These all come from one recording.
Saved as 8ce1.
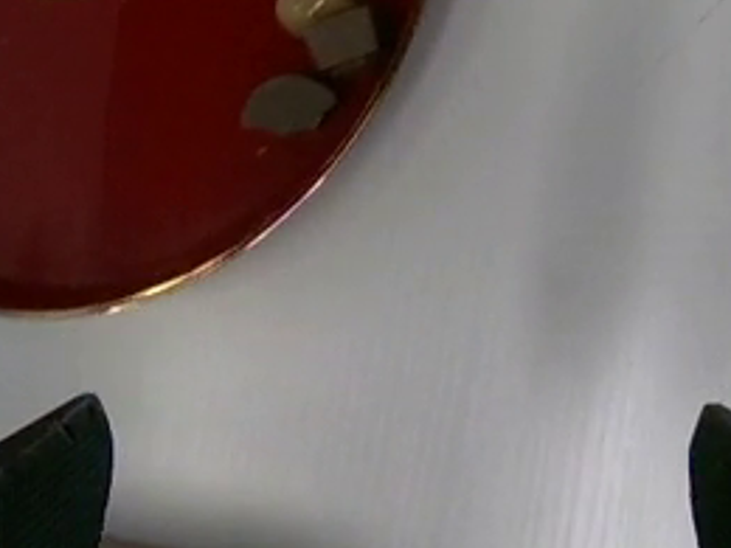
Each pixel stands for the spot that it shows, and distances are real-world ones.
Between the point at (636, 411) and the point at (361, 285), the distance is 0.100 metres.
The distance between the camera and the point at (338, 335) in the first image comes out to 0.375 metres.
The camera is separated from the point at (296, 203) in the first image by 0.351 metres.
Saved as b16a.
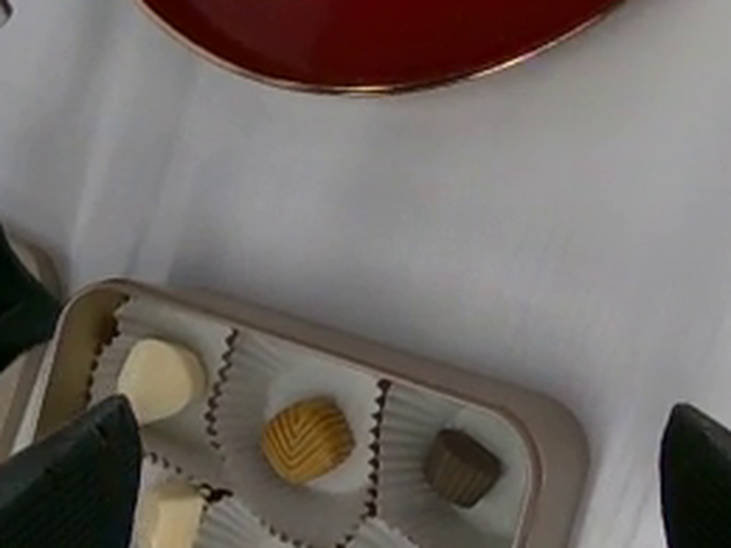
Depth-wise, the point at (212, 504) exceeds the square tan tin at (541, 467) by 0.081 metres.
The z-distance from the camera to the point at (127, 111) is 0.458 metres.
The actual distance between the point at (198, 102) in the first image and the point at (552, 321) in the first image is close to 0.144 metres.
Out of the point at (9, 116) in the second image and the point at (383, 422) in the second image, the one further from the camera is the point at (9, 116) in the second image.
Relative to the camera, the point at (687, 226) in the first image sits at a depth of 0.336 metres.
